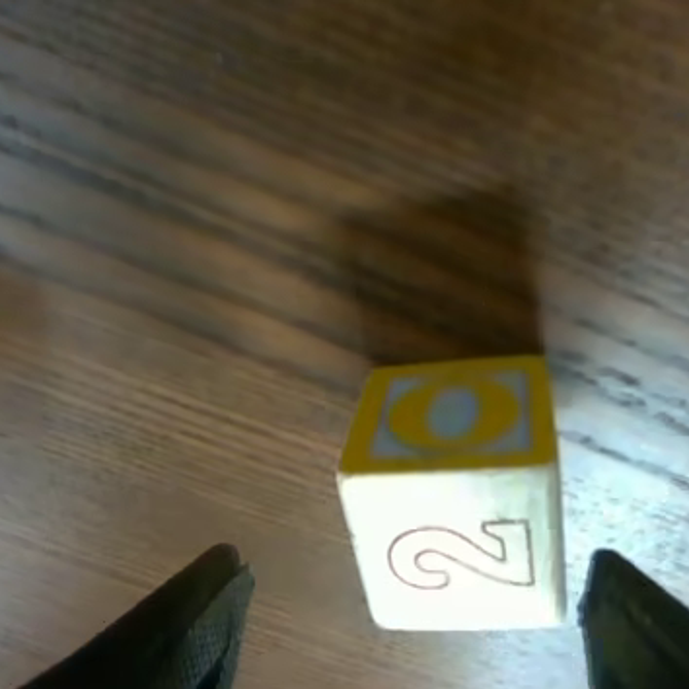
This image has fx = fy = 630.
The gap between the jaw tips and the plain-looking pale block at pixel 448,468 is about 23 mm.
